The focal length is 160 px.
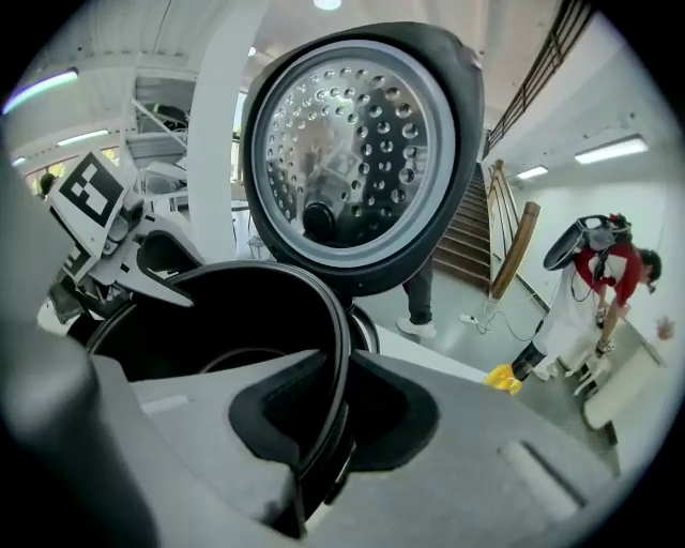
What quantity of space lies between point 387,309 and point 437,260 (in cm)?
126.5

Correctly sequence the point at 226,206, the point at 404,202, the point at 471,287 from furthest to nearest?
the point at 471,287 > the point at 226,206 > the point at 404,202

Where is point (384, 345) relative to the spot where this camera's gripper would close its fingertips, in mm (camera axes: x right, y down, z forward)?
(122, 132, 262)

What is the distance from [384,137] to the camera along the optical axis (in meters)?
0.10

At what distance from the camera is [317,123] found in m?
0.12

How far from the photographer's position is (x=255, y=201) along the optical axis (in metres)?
0.20

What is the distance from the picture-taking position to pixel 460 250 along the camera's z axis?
208.7 cm

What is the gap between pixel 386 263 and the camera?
14.1 centimetres

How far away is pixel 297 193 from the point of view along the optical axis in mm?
177

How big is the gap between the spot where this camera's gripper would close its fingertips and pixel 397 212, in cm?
11.9

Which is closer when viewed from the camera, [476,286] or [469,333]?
[469,333]

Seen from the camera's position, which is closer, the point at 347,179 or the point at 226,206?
the point at 347,179

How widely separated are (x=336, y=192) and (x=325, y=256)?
0.07 meters

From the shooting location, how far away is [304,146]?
14.3 cm

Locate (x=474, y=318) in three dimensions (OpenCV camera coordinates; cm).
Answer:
(130.0, 46.1, 123.6)

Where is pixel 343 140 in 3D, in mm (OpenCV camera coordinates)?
(5, -117, 123)

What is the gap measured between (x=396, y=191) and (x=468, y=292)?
222.4 cm

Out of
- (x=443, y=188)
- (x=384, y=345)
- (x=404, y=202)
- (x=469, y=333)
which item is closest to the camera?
(x=443, y=188)

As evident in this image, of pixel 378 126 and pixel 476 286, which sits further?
pixel 476 286

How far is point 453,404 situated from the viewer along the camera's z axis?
0.128ft

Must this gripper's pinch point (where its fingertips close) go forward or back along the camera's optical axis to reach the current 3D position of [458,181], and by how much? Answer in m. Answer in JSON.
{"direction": "back", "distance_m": 0.022}

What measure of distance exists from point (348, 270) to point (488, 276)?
2654mm

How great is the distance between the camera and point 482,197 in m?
2.59

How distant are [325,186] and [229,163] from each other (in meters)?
1.12

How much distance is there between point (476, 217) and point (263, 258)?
11.399 ft

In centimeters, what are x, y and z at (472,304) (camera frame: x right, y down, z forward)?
(149.9, 38.4, 147.8)

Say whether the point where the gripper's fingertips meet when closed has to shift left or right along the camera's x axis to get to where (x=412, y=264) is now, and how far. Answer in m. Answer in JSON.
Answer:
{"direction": "right", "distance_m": 0.069}
